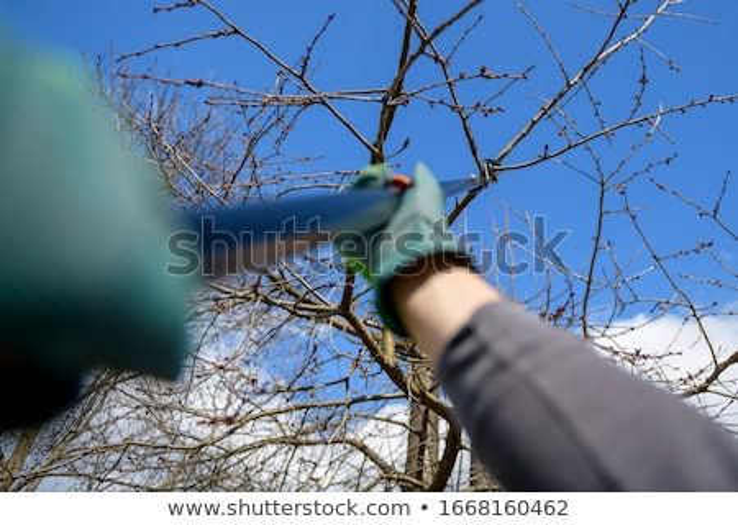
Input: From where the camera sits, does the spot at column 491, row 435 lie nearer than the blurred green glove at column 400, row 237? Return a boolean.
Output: True
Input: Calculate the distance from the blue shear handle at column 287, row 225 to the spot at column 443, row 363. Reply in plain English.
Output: Around 305 mm, point to point.
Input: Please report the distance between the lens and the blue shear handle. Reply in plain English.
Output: It's 1005 mm away.
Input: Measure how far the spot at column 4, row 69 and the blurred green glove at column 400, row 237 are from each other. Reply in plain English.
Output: Straight line: 354 mm.
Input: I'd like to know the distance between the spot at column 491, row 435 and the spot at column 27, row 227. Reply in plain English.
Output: I'd say 411 mm.
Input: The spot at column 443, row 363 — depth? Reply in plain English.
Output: Roughly 753 mm.
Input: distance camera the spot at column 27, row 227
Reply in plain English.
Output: Looks like 843 mm.
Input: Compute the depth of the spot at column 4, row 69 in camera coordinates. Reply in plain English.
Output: Its depth is about 849 mm.
